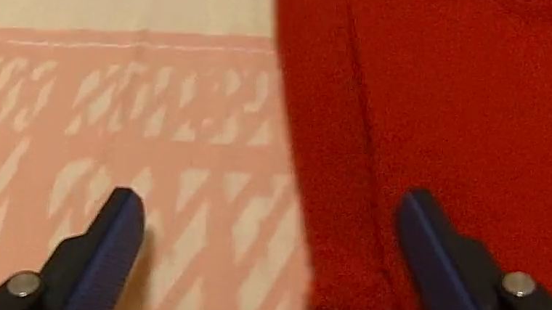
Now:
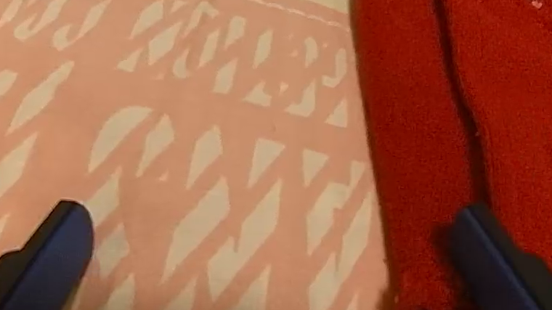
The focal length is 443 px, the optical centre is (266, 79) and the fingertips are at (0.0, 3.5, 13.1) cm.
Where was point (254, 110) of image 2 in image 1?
[181, 146]
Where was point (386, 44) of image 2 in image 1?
[300, 58]
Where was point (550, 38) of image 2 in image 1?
[490, 4]
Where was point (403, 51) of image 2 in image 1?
[317, 60]
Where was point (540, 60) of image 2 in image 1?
[476, 30]
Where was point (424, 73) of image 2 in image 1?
[339, 78]
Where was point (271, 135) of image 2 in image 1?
[196, 165]
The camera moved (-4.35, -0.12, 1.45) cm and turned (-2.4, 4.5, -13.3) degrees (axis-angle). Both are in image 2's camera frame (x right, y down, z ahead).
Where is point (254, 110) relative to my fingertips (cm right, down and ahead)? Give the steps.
In image 1: (181, 146)
Lens distortion: small
With the camera's turn undone = (181, 146) rotated by (2.4, -4.5, 13.3) degrees = (134, 103)
Disparity in x = 134 - 254 = -120 px
Pixels from centre = 134 - 266 = -132 px
Depth = (focal length × move right - pixels from centre × move ahead) / disparity = (443 × (-4.35) - (-132) × 1.45) / (-120) = (-1927.05 - (-191.4)) / (-120) = -1735.65 / (-120) = 14.5 cm
Right of the camera = (x - centre x) × depth / focal length = (254 - 266) × 14.5 / 443 = -0.4 cm
Down from the camera = (y - centre y) × depth / focal length = (110 - 79) × 14.5 / 443 = 1.0 cm
Offset = (right, down, depth) - fingertips = (-0.4, 1.0, 14.5) - (0.0, 3.5, 13.1) = (-0.4, -2.5, 1.4) cm
Between the fingers? no
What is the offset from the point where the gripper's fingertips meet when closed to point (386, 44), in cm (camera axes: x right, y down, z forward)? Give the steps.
In image 1: (300, 58)
Lens distortion: small
With the camera's turn undone = (300, 58) rotated by (2.4, -4.5, 13.3) degrees = (272, 44)
Disparity in x = 272 - 386 = -114 px
Pixels from centre = 272 - 266 = 6 px
Depth = (focal length × move right - pixels from centre × move ahead) / disparity = (443 × (-4.35) - 6 × 1.45) / (-114) = (-1927.05 - 8.7) / (-114) = -1935.75 / (-114) = 17.0 cm
Right of the camera = (x - centre x) × depth / focal length = (386 - 266) × 17.0 / 443 = 4.6 cm
Down from the camera = (y - centre y) × depth / focal length = (44 - 79) × 17.0 / 443 = -1.3 cm
Offset = (right, down, depth) - fingertips = (4.6, -1.3, 17.0) - (0.0, 3.5, 13.1) = (4.6, -4.8, 3.9) cm
Between the fingers? no
